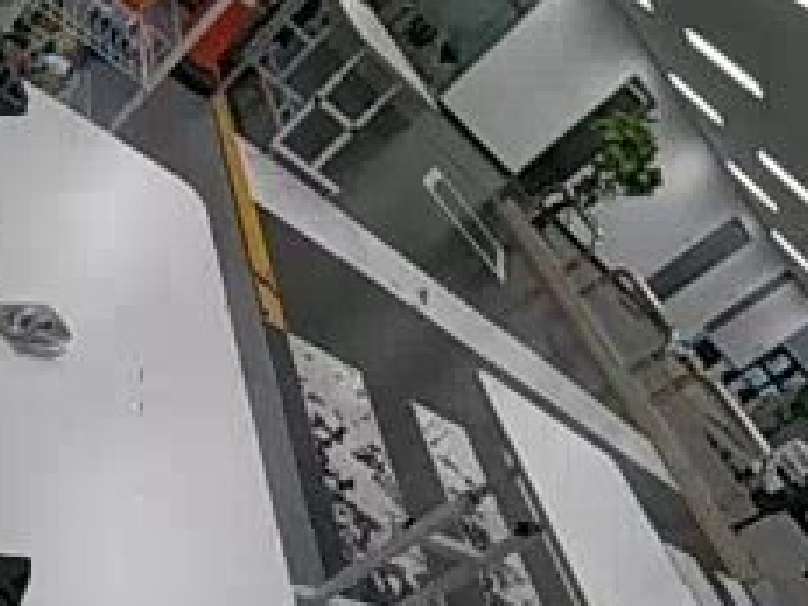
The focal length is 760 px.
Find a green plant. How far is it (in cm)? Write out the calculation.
Location: (624, 173)
Edges: (606, 118), (620, 194)
Apparent size = sqrt((620 - 606)^2 + (194 - 118)^2) = 77 px
Physical size: about 71.4 cm
Distance = focal length * physical size / apparent size = 760 * 71.4 / 77 = 704.7 cm
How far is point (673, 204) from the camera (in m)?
7.46
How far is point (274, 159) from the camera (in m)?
3.76
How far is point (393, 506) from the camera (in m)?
2.44
